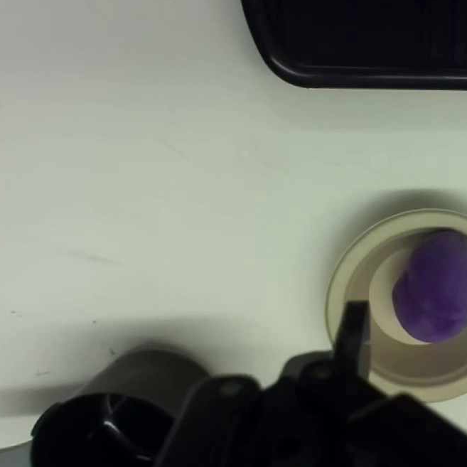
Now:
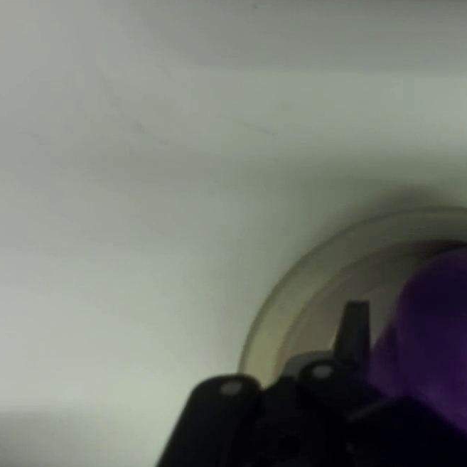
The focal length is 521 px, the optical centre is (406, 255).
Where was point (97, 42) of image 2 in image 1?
[247, 116]
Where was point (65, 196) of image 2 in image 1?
[228, 199]
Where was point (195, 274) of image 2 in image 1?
[296, 242]
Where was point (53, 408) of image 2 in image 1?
[219, 314]
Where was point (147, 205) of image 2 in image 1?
[271, 204]
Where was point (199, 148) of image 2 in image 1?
[299, 172]
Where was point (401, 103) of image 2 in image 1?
[412, 146]
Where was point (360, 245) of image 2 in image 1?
[388, 228]
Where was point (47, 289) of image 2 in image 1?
[217, 249]
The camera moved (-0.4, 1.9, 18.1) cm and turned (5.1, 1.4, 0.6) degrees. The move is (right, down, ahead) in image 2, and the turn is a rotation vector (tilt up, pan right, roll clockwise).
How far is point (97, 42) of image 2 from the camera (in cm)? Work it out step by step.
Match in image 1: (247, 116)
Lens distortion: small
Without the rotation = (247, 116) rotated by (-5.1, -1.4, -0.6) degrees = (235, 165)
Disparity in x = 235 - 97 = 138 px
Pixels from centre = 235 - 406 = -171 px
Depth = (focal length · move right - pixels from centre · move ahead) / disparity = (521 · (-0.4) - (-171) · 18.1) / 138 = (-208.4 - (-3095.1)) / 138 = 2886.7 / 138 = 20.9 cm
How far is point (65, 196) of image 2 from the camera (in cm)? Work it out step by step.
Match in image 1: (228, 199)
Lens distortion: small
Without the rotation = (228, 199) rotated by (-5.1, -1.4, -0.6) degrees = (214, 247)
Disparity in x = 214 - 65 = 149 px
Pixels from centre = 214 - 406 = -192 px
Depth = (focal length · move right - pixels from centre · move ahead) / disparity = (521 · (-0.4) - (-192) · 18.1) / 149 = (-208.4 - (-3475.2)) / 149 = 3266.8 / 149 = 21.9 cm
